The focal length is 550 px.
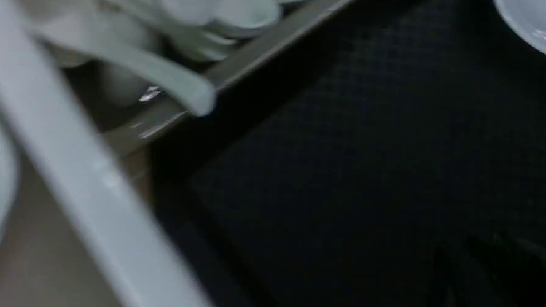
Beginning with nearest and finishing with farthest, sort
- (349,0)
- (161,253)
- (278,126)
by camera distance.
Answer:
(161,253), (349,0), (278,126)

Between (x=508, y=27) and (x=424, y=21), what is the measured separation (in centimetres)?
6.5

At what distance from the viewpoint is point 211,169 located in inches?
13.99

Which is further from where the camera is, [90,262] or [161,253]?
[90,262]

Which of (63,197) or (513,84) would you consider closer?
(63,197)

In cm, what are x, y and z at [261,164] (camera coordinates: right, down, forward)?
(-0.8, 0.7, 36.1)

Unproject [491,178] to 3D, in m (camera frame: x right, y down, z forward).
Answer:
(0.149, 0.017, 0.380)

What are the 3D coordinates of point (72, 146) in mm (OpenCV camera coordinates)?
(-75, -3, 209)

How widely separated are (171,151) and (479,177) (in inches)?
8.18

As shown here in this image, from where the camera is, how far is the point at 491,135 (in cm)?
38.8

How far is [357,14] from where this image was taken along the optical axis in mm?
395

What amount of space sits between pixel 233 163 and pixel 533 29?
22.8cm

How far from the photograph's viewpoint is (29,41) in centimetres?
21.8

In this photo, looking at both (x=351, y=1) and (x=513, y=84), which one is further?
(x=513, y=84)

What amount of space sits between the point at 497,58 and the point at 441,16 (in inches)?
1.99

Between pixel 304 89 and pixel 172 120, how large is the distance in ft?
0.435

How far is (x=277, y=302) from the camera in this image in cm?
33.9

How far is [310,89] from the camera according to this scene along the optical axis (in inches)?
14.90

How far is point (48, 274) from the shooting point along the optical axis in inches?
12.96

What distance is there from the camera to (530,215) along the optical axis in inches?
14.86

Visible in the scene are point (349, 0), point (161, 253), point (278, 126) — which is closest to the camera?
point (161, 253)

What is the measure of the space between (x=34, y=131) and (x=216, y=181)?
15.7cm

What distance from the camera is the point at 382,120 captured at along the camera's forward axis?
38.0 cm
